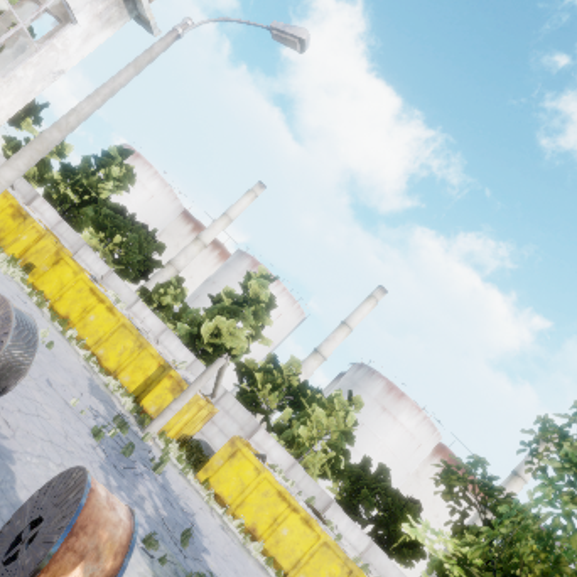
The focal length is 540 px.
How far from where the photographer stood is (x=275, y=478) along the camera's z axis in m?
25.8

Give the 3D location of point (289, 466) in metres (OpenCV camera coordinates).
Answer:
(-0.11, 10.30, 31.73)

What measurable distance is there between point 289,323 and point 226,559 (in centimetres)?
5129

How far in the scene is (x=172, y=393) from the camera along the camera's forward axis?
26.0 meters

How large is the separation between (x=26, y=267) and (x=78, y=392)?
46.2ft

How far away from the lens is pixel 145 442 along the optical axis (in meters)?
21.8

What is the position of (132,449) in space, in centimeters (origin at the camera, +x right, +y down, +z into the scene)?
(-514, 521, 1736)

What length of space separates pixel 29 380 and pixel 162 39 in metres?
10.3

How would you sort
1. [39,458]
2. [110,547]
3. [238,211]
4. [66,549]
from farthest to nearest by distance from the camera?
[238,211] → [39,458] → [110,547] → [66,549]

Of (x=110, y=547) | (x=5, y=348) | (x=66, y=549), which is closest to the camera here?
(x=66, y=549)

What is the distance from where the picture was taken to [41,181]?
4424 centimetres

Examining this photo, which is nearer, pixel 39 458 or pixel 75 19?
pixel 39 458

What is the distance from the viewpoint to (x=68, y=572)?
5725 mm

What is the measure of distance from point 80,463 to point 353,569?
14.6 meters

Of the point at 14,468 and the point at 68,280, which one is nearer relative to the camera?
the point at 14,468

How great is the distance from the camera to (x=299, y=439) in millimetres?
35361

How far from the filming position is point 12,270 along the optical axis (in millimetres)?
26270

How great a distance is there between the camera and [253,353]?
67575mm

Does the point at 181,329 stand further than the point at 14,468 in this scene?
Yes

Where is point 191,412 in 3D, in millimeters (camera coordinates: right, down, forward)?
(-4883, 6055, 26390)

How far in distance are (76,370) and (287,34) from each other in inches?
644

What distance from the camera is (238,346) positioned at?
119ft

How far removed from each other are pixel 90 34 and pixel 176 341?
22.2 metres
